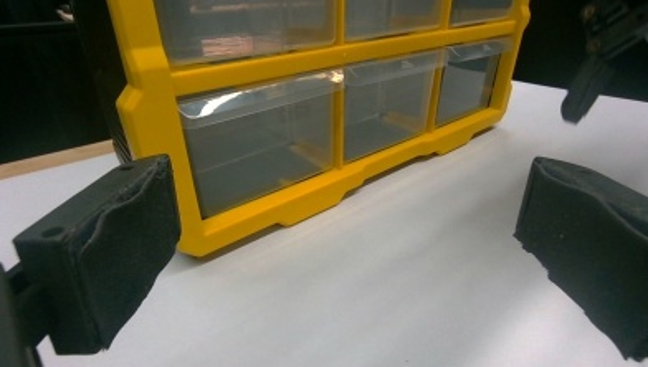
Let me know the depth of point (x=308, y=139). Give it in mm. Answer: ~265mm.
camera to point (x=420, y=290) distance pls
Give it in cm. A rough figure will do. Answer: ~21cm.
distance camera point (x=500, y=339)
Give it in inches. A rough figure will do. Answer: ~7in.
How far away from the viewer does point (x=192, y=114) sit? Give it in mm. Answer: ~189mm.
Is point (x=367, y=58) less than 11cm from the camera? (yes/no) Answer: No.
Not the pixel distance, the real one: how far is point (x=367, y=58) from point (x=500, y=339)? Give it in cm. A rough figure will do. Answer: ~20cm.
